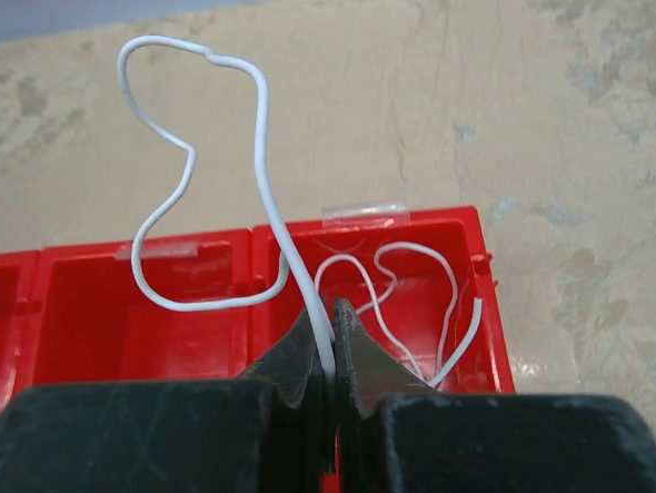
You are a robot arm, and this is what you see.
1. What's the range from the camera to the spot at 16,130?
A) 77.0 cm B) 38.6 cm C) 153.5 cm D) 19.4 cm
B)
2. Would you say the spot at 536,317 or the spot at 560,56 is farther from the camera?
A) the spot at 560,56 B) the spot at 536,317
A)
3. Say the depth of the spot at 545,75.
A) 35.1 cm B) 49.8 cm
A)
4. Distance from camera to the spot at 86,360: does it exceed 10 cm?
A) Yes B) No
A)
